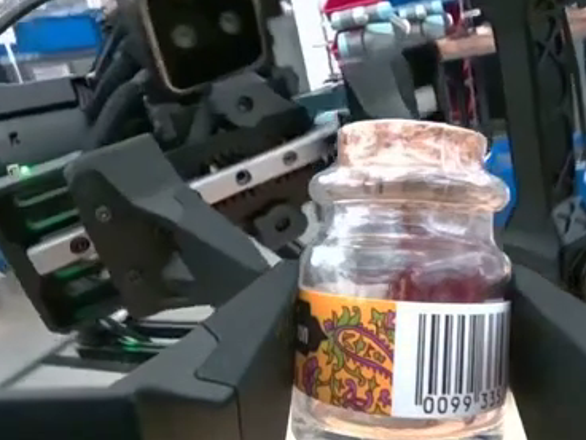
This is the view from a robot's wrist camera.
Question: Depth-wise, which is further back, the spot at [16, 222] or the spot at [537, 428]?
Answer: spot at [16, 222]

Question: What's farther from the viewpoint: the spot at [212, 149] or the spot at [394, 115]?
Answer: spot at [212, 149]

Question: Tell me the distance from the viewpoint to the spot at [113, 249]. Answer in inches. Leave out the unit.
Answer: 6.6

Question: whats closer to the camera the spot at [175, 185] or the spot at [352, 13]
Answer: spot at [175, 185]

